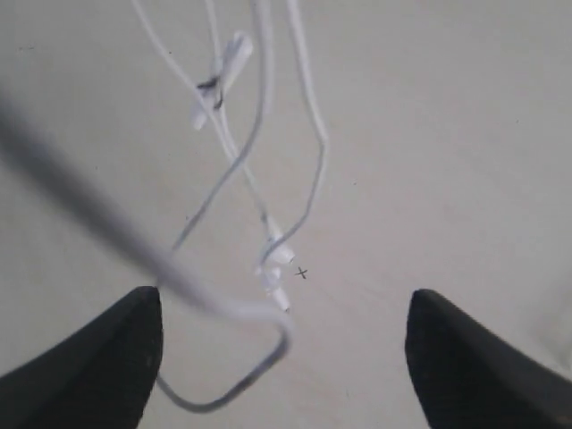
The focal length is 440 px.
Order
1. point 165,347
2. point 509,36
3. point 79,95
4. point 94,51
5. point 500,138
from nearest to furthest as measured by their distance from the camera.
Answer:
1. point 165,347
2. point 500,138
3. point 509,36
4. point 79,95
5. point 94,51

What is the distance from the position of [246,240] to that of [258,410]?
0.385ft

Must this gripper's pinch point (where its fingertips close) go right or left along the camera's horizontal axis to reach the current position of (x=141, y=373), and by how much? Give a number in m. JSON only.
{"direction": "left", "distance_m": 0.033}

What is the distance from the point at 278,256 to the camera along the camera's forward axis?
0.325 metres

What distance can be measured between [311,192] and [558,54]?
24.2cm

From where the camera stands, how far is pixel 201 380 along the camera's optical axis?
0.951 ft

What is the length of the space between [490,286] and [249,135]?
22.4cm

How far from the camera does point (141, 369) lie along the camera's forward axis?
104 mm

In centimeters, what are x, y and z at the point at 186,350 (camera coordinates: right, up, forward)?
(-6.7, -10.5, 30.2)

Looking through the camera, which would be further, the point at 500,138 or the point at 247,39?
the point at 247,39

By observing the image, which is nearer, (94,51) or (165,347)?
(165,347)

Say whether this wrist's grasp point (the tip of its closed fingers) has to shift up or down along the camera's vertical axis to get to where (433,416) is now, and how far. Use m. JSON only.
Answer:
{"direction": "down", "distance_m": 0.019}

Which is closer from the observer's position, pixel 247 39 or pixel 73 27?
pixel 247 39

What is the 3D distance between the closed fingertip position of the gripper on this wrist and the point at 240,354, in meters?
0.190

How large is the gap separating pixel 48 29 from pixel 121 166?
0.251 metres

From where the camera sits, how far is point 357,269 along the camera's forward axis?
12.19 inches

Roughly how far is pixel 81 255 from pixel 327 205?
0.201 m

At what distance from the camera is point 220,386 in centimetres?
28.6

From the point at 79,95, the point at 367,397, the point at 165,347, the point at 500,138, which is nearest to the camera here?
the point at 367,397

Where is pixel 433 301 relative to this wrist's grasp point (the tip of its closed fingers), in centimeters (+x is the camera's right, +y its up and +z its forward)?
(3.7, 0.7, -1.3)

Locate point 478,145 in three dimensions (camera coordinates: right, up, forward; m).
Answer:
(0.151, 0.040, 0.344)

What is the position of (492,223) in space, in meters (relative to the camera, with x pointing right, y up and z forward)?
(0.145, -0.019, 0.310)

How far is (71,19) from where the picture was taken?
526 millimetres

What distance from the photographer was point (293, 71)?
421 millimetres

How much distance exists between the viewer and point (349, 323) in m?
0.292

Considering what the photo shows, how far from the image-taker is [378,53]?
1.359 ft

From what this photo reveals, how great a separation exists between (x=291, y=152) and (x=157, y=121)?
138 millimetres
